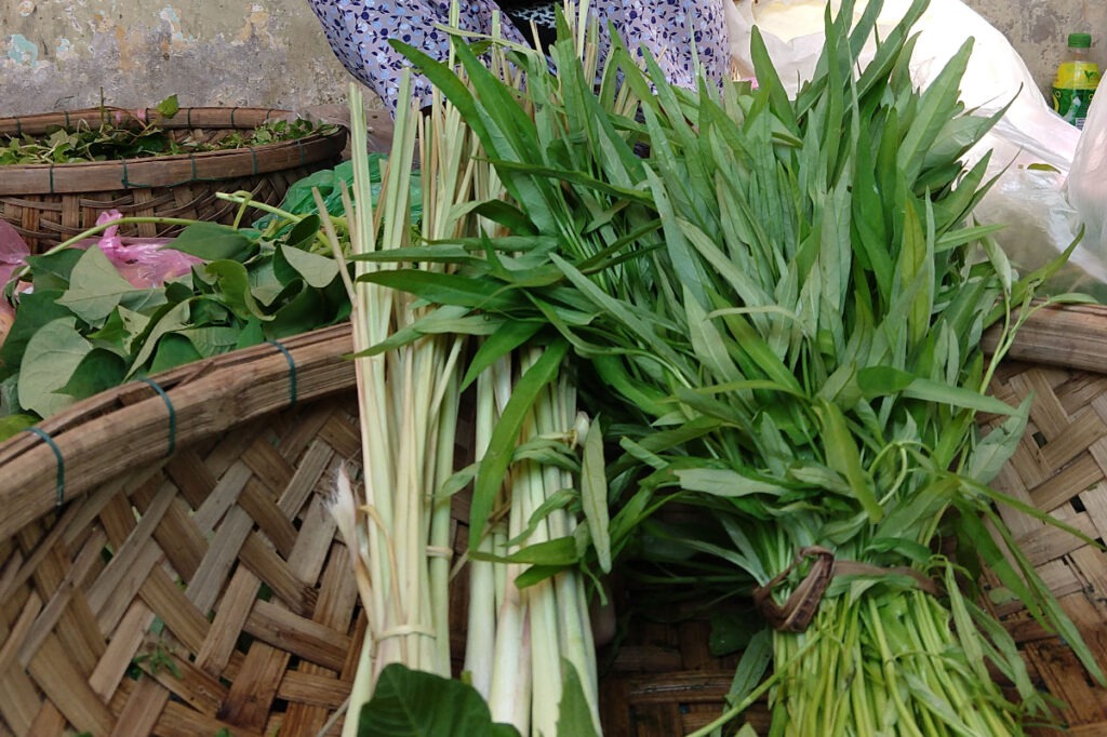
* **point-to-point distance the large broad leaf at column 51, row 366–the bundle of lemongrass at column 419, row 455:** 0.33 meters.
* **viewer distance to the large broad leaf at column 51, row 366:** 1.12 meters.
